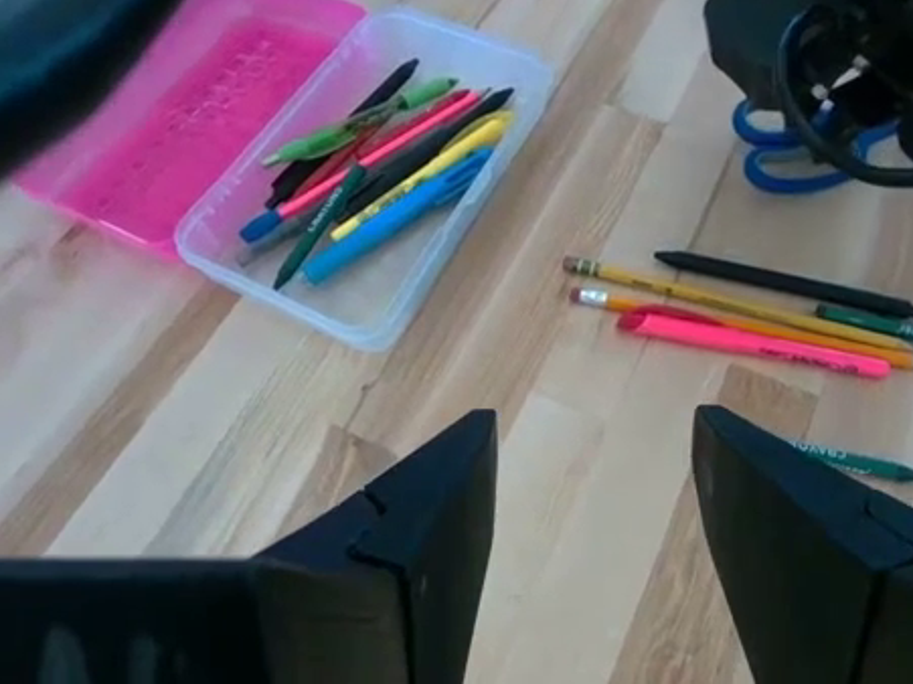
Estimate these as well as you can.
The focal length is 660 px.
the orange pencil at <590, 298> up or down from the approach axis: down
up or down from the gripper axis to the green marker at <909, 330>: down
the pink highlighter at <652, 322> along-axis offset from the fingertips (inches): 9.0
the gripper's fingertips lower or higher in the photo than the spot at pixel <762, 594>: higher
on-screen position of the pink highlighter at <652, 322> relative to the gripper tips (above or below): above
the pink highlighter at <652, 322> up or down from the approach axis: down
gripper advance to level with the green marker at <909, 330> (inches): 8.8
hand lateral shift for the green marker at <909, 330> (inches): 7.2 right
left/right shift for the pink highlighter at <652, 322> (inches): 1.9 right
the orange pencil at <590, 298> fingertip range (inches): 10.0
